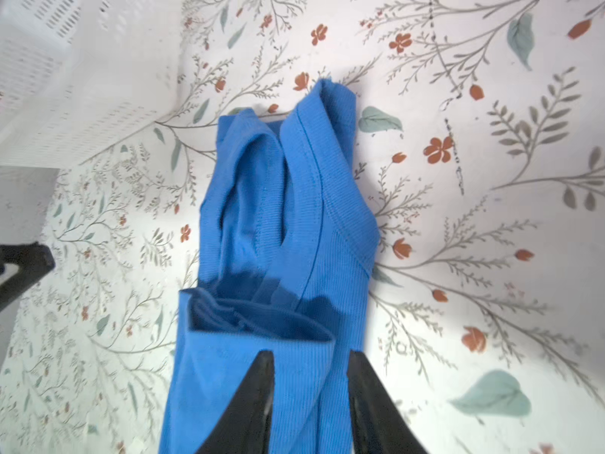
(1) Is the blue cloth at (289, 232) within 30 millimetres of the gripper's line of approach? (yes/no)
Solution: yes
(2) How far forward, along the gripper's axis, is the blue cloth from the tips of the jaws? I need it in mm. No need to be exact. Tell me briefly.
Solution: Close to 104 millimetres.
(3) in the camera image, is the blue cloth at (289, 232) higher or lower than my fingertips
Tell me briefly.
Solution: In the camera image, the blue cloth at (289, 232) appears higher than the fingertips.
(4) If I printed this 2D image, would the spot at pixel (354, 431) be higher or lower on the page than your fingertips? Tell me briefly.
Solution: In the 2D image, the spot at pixel (354, 431) appears lower than the fingertips.
